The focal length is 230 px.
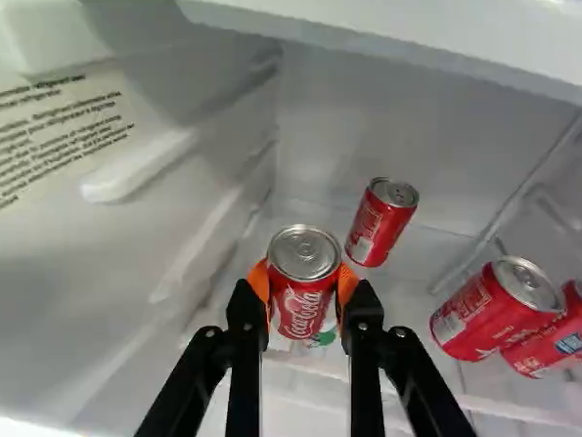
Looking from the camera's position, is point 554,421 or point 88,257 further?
point 554,421

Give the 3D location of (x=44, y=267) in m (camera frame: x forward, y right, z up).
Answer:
(0.090, -0.093, -0.019)

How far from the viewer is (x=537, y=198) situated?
29.8 centimetres

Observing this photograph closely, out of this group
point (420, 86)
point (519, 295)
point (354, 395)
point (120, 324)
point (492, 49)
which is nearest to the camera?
point (492, 49)

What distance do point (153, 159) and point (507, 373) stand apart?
0.36 metres

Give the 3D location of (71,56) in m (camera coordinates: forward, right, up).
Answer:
(0.084, -0.075, 0.055)

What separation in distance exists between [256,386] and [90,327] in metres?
0.09

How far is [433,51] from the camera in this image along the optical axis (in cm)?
6.3

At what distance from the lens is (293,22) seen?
70mm

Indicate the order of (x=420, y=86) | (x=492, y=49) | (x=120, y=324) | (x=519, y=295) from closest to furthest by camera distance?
(x=492, y=49), (x=120, y=324), (x=519, y=295), (x=420, y=86)

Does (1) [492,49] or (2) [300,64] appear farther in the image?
(2) [300,64]

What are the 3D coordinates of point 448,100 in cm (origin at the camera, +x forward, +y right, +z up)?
(28.1, 19.2, 14.4)

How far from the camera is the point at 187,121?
152 mm

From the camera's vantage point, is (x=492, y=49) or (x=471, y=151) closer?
(x=492, y=49)

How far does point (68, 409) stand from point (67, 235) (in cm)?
8.9

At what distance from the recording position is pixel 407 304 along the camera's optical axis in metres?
0.41

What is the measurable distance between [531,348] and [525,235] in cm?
18.6

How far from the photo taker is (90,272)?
0.11 m

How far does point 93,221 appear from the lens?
107 mm

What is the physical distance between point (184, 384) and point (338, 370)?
15.4 centimetres

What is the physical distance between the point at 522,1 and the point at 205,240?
20.8cm

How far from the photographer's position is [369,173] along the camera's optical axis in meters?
0.36

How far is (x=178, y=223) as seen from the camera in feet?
0.55
